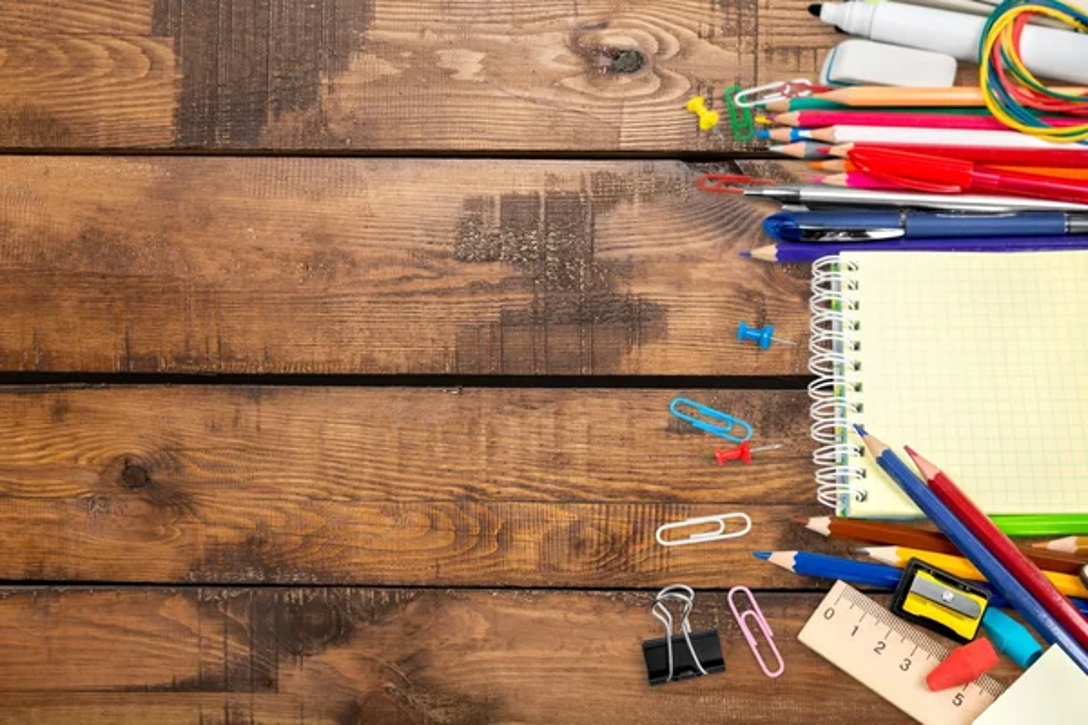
The range from the camera to the green pencil at <845, 107> is 0.524 m.
The camera is separated from the white eraser at <887, 66> by 0.521 m.
The blue pencil at <835, 568> sits 0.513 m from the camera.
distance from the orange pencil at <914, 96> to the blue ballpoint pen at <920, 223> is roughly 0.040 m
The scene depth at the blue ballpoint pen at <920, 223> is 0.519 m.
Measured from the camera, the spot at <532, 241> is 0.531 m away.
The camera is separated from the orange pencil at <914, 96> by 0.519 m.
